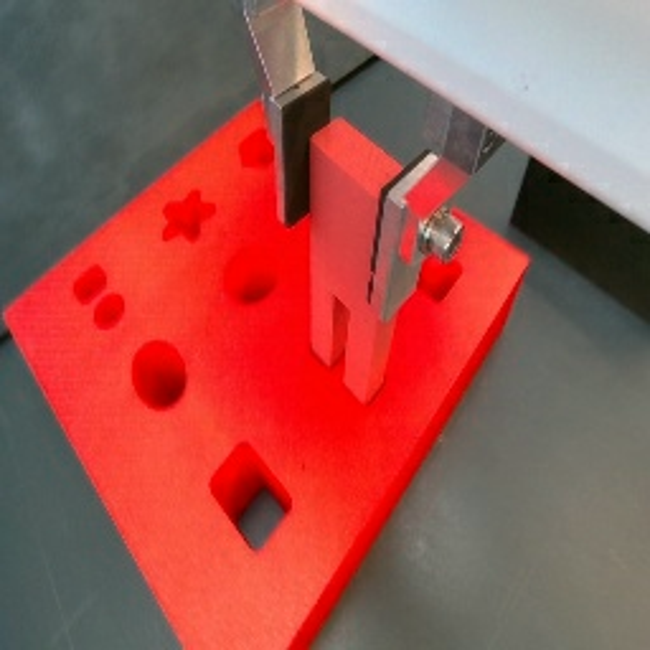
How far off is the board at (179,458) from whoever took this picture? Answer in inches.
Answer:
7.6 inches.
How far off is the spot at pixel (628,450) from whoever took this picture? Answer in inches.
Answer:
9.0 inches.
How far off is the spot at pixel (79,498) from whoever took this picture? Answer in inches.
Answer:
9.5 inches.
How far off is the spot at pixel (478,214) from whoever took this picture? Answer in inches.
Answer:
12.6 inches.
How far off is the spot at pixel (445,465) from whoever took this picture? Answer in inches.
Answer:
9.2 inches.
